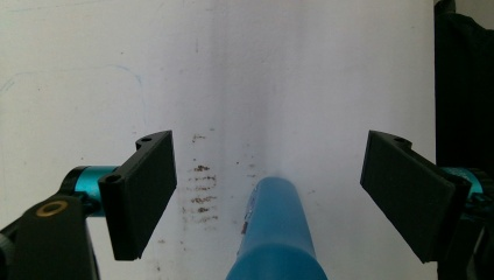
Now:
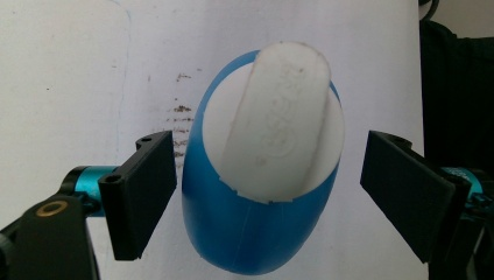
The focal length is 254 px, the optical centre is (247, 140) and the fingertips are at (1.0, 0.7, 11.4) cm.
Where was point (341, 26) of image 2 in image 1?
[349, 69]
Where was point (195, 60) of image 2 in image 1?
[207, 120]
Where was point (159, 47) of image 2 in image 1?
[172, 110]
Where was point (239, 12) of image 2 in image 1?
[244, 65]
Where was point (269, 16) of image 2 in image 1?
[275, 67]
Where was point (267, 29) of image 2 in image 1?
[274, 81]
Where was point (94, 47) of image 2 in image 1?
[114, 115]
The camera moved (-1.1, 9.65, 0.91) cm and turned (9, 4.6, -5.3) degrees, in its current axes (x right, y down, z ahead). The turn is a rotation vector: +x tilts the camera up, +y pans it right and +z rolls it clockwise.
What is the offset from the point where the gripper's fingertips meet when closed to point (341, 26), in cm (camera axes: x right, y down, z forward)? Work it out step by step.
In image 1: (349, 69)
Lens distortion: small
With the camera's turn undone = (349, 69) rotated by (-9, -4.6, 5.3) degrees = (328, 120)
Disparity in y = 120 − 26 = 94 px
Pixels from centre = 120 − 140 = -20 px
Depth = (focal length × move down − pixels from centre × move ahead) / disparity = (254 × 9.65 − (-20) × 0.91) / 94 = (2451.1 − (-18.2)) / 94 = 2469.3 / 94 = 26.3 cm
Right of the camera ≈ 9.9 cm
Down from the camera ≈ -11.9 cm
Offset = (right, down, depth) − fingertips = (9.9, -11.9, 26.3) − (1.0, 0.7, 11.4) = (8.9, -12.6, 14.9) cm
Is that point where the fingertips would close? no
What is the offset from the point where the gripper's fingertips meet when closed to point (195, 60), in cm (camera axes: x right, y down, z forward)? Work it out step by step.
In image 1: (207, 120)
Lens distortion: small
With the camera's turn undone = (207, 120) rotated by (-9, -4.6, 5.3) degrees = (186, 155)
Disparity in y = 155 − 60 = 95 px
Pixels from centre = 155 − 140 = 15 px
Depth = (focal length × move down − pixels from centre × move ahead) / disparity = (254 × 9.65 − 15 × 0.91) / 95 = (2451.1 − 13.65) / 95 = 2437.45 / 95 = 25.7 cm
Right of the camera = (x − centre x) × depth / focal length = (195 − 247) × 25.7 / 254 = -5.3 cm
Down from the camera = (y − centre y) × depth / focal length = (60 − 140) × 25.7 / 254 = -8.1 cm
Offset = (right, down, depth) − fingertips = (-5.3, -8.1, 25.7) − (1.0, 0.7, 11.4) = (-6.3, -8.8, 14.3) cm
Is that point where the fingertips would close? no
